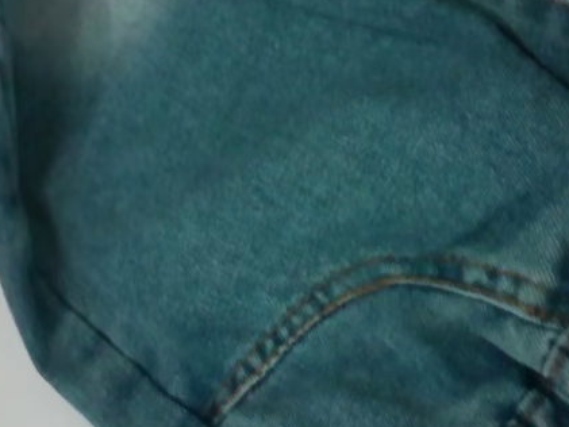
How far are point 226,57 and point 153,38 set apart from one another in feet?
0.111

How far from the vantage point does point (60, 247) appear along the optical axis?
1.023 feet

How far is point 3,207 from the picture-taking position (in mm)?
315

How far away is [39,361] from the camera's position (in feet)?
0.982

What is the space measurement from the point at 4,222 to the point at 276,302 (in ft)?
0.375

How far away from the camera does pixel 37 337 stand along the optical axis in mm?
302

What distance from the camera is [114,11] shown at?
1.079 ft

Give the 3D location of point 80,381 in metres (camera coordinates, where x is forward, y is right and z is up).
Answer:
(0.292, -0.071, -0.059)

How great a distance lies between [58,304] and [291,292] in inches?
3.74

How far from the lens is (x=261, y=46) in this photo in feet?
0.976

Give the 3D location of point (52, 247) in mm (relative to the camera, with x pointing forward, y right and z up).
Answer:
(314, -86, -13)

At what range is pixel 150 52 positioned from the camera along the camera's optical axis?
1.040 feet

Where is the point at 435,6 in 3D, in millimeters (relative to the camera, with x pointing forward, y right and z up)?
(267, 50, 68)

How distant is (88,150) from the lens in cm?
31.8

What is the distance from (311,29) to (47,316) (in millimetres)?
142

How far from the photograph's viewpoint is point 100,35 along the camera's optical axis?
1.078ft
